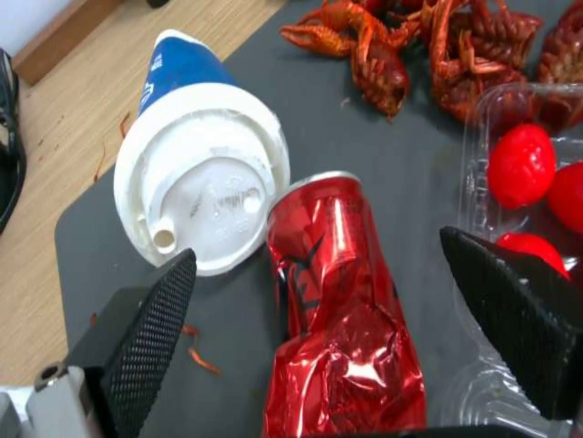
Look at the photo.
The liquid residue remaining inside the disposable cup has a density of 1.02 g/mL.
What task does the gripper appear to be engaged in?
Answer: It appears to be clearing food remains and discarded drink containers from a grey surface.
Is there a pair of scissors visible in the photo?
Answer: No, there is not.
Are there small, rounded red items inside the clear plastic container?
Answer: Yes, there are.
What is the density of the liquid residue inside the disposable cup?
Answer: The density of the liquid residue is 1.02 g/mL.
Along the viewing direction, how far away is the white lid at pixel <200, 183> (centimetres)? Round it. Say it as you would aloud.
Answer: fourteen centimetres
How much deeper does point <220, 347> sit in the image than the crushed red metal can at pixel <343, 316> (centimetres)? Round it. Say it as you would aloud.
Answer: five centimetres
